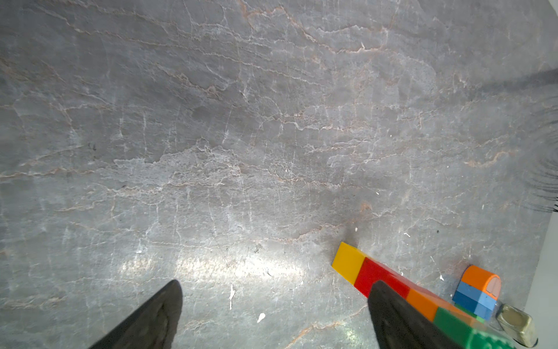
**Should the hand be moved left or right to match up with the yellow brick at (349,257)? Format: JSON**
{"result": "right"}

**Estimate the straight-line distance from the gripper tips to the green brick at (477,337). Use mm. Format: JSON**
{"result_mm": 125}

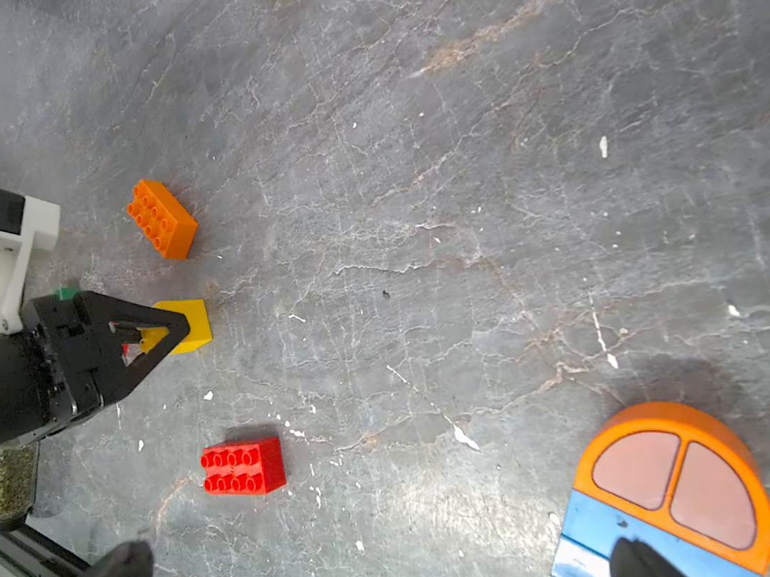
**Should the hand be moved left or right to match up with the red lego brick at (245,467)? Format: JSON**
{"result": "left"}

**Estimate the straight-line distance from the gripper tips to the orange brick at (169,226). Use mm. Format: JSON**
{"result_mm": 334}

